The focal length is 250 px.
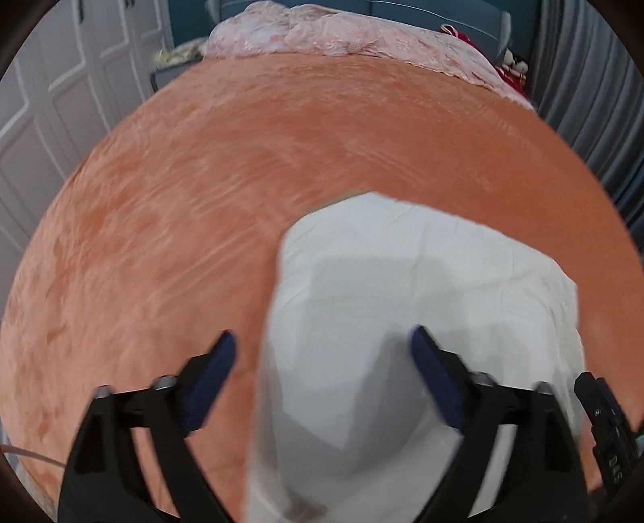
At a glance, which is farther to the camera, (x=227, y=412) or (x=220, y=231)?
(x=220, y=231)

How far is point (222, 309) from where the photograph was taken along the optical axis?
20.1cm

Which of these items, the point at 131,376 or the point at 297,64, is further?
the point at 297,64

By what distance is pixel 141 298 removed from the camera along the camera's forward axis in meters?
0.199

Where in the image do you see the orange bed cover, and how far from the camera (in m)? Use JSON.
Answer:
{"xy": [201, 221], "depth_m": 0.253}

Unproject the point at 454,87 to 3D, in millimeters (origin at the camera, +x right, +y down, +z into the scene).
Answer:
(492, -653, 649)

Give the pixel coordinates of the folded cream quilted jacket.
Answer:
[423,322]

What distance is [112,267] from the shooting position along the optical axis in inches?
8.46

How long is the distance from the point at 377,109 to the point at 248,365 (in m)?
0.496

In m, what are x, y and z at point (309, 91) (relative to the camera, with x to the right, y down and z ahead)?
(-0.030, -0.395, 0.473)

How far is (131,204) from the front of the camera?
26.7cm

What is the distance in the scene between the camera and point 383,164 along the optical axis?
316 mm

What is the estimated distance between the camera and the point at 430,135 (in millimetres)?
379

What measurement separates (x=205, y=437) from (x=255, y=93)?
63.3cm

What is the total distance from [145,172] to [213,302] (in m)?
0.280

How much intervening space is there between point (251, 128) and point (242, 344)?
347 millimetres

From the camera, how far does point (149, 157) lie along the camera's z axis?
32.9 cm

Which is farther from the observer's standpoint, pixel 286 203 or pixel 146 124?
pixel 146 124

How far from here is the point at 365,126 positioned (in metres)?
0.377
